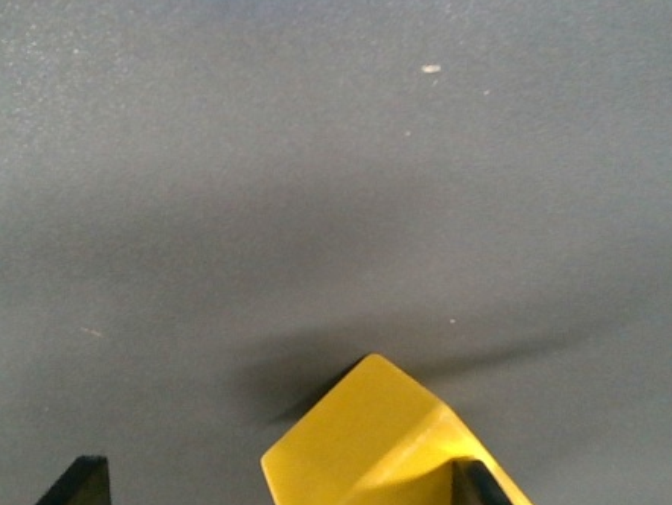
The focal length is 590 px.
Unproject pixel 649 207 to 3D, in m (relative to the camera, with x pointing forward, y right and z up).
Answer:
(0.176, 0.092, 0.013)

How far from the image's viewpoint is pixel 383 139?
16.5 centimetres

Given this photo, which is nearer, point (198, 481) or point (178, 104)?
point (178, 104)

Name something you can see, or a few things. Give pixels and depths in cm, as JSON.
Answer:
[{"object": "block", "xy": [388, 495], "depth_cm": 14.1}]

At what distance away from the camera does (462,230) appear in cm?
17.4

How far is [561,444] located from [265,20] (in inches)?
6.39

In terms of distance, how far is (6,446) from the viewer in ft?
0.607

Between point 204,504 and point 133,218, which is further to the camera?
point 204,504

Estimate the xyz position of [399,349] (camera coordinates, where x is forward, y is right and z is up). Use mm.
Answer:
(184, 19, -30)

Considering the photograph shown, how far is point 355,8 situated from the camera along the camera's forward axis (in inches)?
6.10

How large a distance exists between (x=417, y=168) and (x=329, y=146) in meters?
0.026

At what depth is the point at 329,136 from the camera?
0.164 m

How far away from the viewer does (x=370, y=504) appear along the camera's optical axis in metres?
0.141

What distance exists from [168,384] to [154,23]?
10.6cm

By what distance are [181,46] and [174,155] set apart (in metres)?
0.029

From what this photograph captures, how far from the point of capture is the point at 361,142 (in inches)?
6.48

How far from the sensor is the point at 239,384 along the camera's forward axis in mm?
184

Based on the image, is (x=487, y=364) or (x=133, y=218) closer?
(x=133, y=218)
